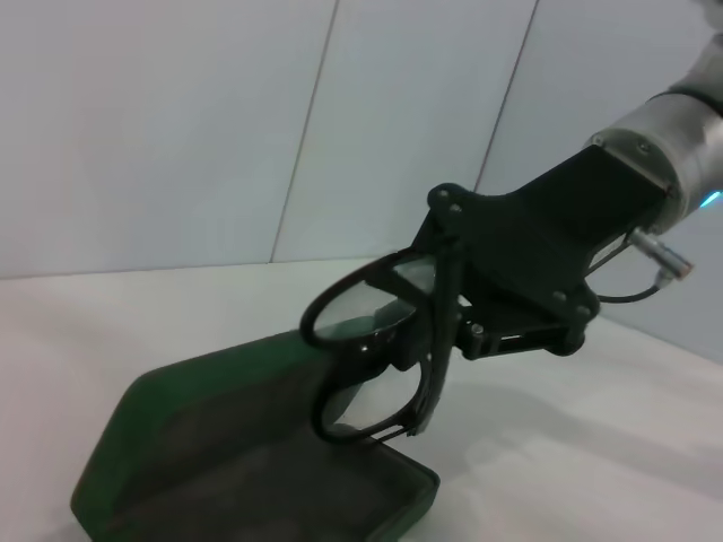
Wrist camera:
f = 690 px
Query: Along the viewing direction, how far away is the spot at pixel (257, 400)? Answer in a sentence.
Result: In this image, the depth of the spot at pixel (257, 400) is roughly 0.268 meters.
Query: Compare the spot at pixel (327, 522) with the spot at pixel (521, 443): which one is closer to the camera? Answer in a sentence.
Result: Of the spot at pixel (327, 522) and the spot at pixel (521, 443), the one in front from the camera's view is the spot at pixel (327, 522).
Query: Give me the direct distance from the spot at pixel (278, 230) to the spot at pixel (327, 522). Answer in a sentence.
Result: The 3D distance between the spot at pixel (278, 230) and the spot at pixel (327, 522) comes to 0.391 meters.
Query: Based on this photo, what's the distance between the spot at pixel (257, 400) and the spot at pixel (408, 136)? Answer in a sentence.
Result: The estimated distance from the spot at pixel (408, 136) to the spot at pixel (257, 400) is 0.538 meters.
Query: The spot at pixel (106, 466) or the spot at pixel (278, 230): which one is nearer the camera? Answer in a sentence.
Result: Of the spot at pixel (278, 230) and the spot at pixel (106, 466), the one nearer the lens is the spot at pixel (106, 466).
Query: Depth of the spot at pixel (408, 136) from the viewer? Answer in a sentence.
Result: The spot at pixel (408, 136) appears at a camera distance of 0.758 meters.
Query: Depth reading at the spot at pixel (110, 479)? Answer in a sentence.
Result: The spot at pixel (110, 479) lies at roughly 0.233 meters from the camera.
